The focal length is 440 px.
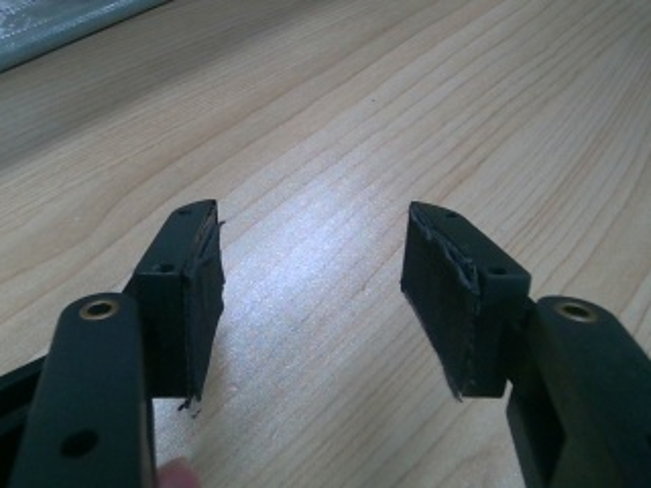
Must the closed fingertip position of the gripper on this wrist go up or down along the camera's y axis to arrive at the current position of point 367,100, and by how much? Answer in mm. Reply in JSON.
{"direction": "up", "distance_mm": 54}

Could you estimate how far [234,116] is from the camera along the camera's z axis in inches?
6.48

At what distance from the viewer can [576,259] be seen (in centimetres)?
16.0

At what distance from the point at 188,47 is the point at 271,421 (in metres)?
0.150

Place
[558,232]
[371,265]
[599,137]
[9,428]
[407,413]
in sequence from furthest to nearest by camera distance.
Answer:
[599,137]
[558,232]
[371,265]
[407,413]
[9,428]

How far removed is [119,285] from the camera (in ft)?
0.408

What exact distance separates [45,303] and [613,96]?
0.243 metres

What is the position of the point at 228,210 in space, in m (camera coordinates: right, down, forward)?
(-0.032, -0.011, 0.144)

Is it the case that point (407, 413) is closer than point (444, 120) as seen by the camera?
Yes

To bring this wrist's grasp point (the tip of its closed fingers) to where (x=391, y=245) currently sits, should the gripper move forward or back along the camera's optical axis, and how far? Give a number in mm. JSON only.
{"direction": "forward", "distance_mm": 41}

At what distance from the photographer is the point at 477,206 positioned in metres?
0.164

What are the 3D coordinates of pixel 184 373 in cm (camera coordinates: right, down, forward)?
(-2.6, 2.4, 7.9)

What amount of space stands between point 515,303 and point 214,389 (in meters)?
0.078

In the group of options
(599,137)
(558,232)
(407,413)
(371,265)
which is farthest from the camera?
(599,137)

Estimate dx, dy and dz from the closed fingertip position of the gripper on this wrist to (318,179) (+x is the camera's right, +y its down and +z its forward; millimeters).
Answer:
(2, -18, 49)

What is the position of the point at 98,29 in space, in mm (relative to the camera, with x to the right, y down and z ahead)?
(-94, -89, 175)

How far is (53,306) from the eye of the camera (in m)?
0.118

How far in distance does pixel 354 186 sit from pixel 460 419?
8.1cm

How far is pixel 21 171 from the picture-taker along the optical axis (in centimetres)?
13.7

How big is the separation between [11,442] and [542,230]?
0.535 ft

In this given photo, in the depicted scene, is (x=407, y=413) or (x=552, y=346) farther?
(x=407, y=413)

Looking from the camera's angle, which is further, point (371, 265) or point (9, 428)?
point (371, 265)

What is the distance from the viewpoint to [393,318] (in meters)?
0.136

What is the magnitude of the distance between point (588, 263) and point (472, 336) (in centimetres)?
10.3

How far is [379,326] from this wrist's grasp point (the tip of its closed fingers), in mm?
44

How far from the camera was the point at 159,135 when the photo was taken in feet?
0.505

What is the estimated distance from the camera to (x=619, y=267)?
0.161m
